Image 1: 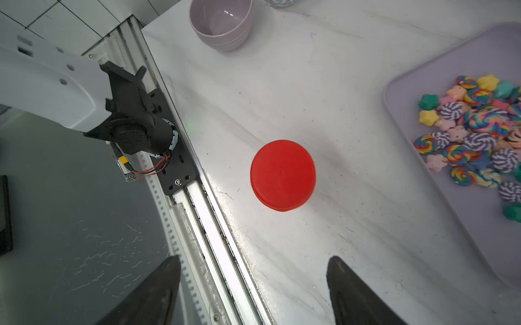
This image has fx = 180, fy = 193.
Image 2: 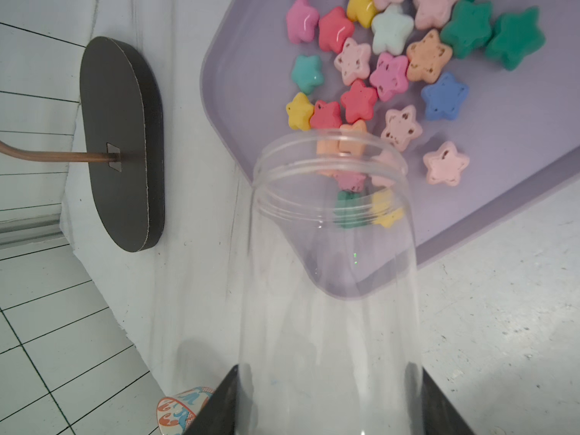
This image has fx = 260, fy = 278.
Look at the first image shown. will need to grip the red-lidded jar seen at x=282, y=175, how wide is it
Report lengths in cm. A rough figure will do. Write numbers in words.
six centimetres
